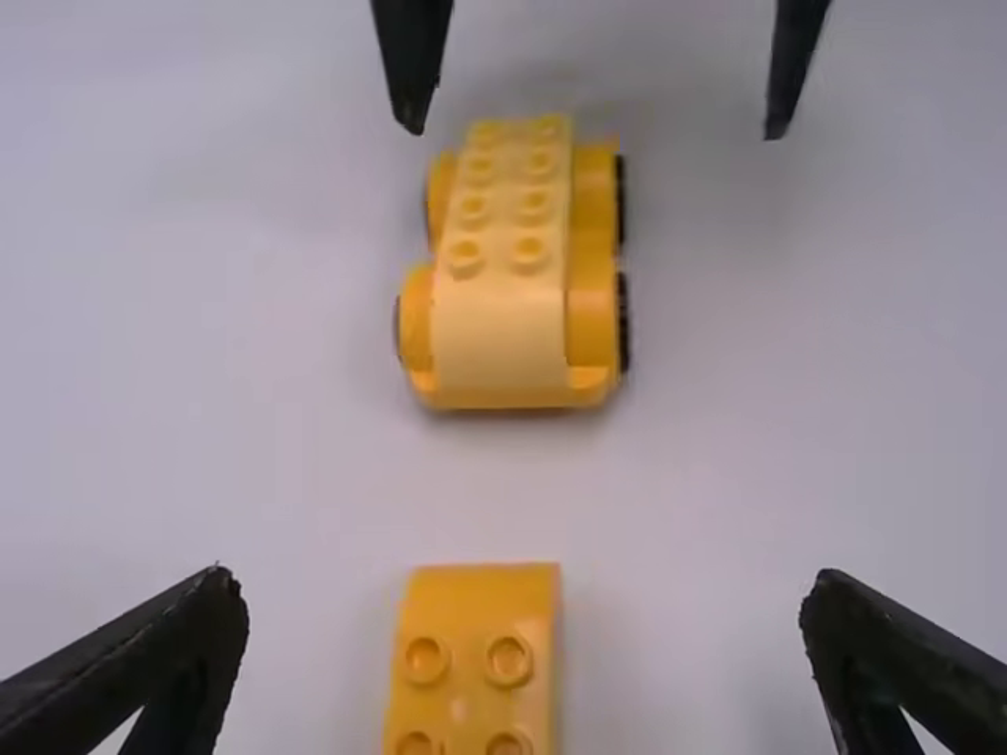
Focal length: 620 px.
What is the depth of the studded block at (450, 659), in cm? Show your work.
True size: about 3.1 cm
Endpoints: (392, 659), (556, 659)
Apparent size = 556 - 392 = 164 px
Distance = focal length * true size / apparent size = 620 * 3.1 / 164 = 11.7 cm
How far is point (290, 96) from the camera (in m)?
0.283
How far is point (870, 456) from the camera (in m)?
0.149
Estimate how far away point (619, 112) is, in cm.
23.8
